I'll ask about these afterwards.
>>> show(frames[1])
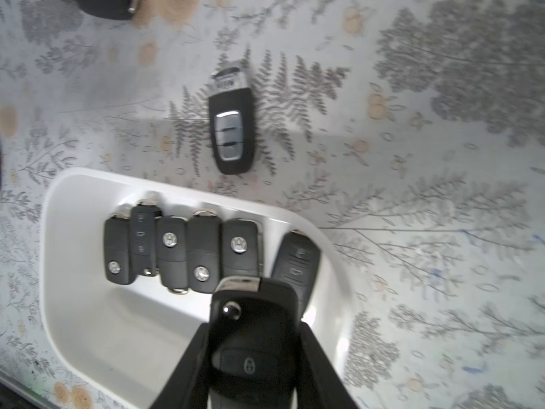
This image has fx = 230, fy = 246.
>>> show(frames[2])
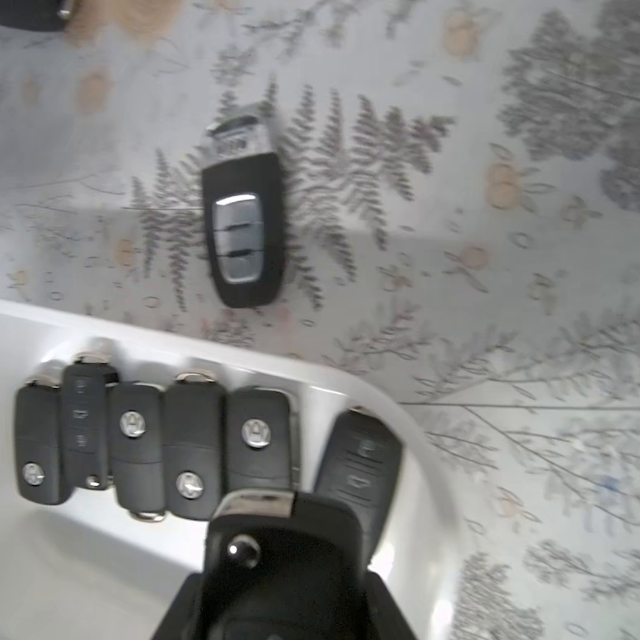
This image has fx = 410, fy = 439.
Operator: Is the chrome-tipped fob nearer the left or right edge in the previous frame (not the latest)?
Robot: Left
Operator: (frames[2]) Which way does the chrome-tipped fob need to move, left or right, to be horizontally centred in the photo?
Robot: Right
